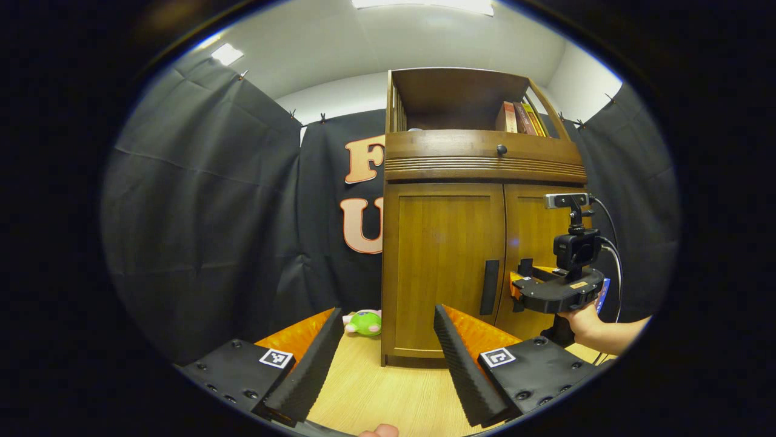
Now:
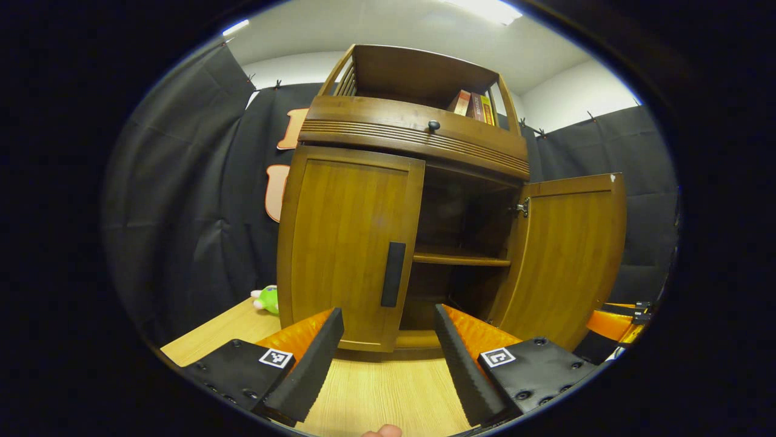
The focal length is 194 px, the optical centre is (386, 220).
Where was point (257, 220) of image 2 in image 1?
[337, 252]
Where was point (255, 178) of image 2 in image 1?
[328, 212]
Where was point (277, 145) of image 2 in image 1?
[345, 180]
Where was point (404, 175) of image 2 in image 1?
[486, 200]
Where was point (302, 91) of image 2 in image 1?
[351, 122]
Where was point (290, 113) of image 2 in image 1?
[347, 146]
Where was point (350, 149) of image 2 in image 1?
[435, 183]
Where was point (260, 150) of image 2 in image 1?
[328, 186]
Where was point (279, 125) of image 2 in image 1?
[340, 160]
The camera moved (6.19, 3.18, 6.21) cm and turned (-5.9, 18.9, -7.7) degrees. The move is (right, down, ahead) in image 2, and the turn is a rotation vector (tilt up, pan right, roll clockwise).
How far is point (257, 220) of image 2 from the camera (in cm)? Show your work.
In image 1: (337, 252)
Lens distortion: too large to triangulate
Estimated depth ≈ 86.1 cm
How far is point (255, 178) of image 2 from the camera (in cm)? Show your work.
In image 1: (328, 212)
Lens distortion: too large to triangulate
Estimated depth ≈ 86.0 cm
